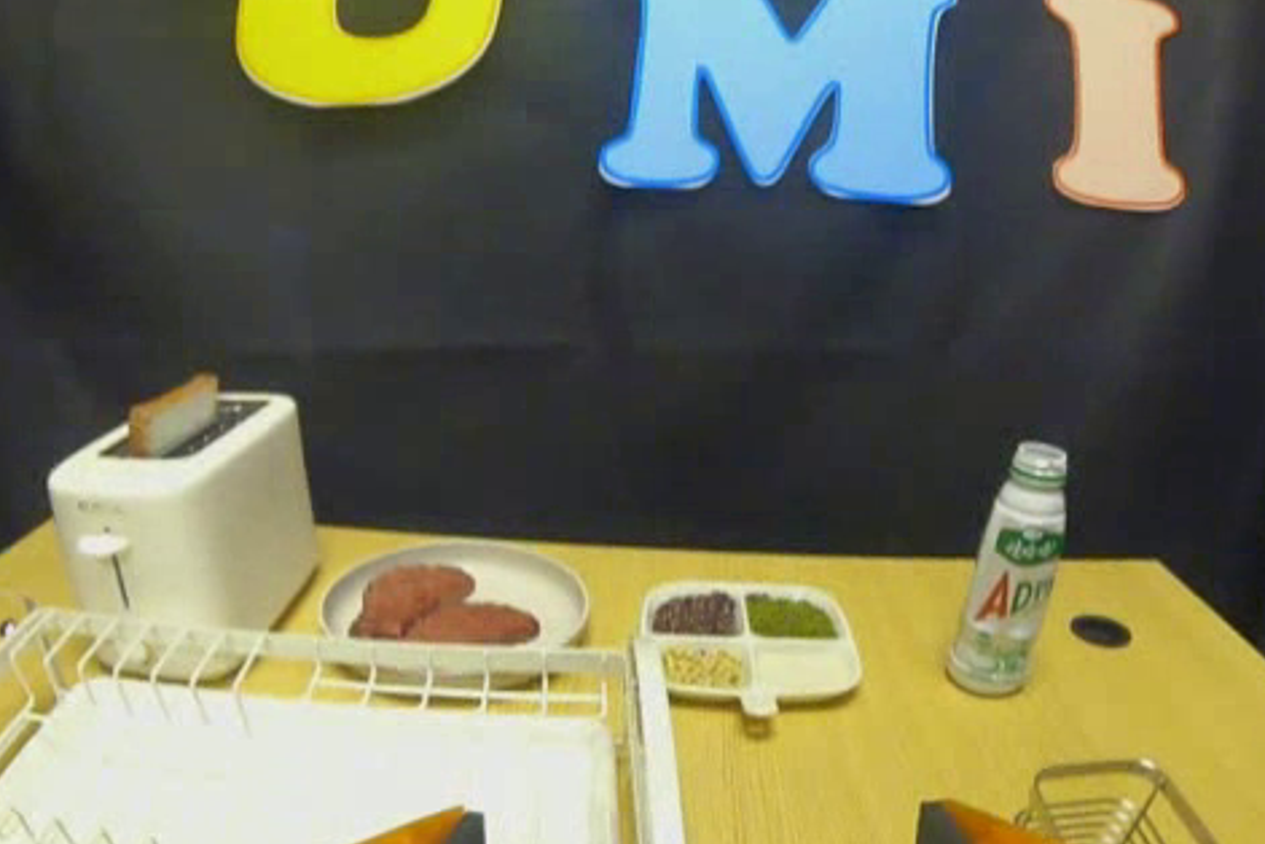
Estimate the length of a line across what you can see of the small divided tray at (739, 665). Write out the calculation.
Real span ≈ 14.7 cm
Opposite edges: (653, 647), (855, 647)
Span in pixels = 855 − 653 = 202 px
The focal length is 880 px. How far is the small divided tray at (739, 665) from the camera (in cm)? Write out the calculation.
Distance from the camera = focal length × real span ÷ span in pixels = 880 × 14.7 ÷ 202 = 64.0 cm
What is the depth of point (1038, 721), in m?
0.57
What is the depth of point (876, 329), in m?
0.86
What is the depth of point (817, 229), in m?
0.82
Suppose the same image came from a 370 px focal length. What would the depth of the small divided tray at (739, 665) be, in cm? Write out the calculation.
Distance from the camera = focal length × real span ÷ span in pixels = 370 × 14.7 ÷ 202 = 26.9 cm
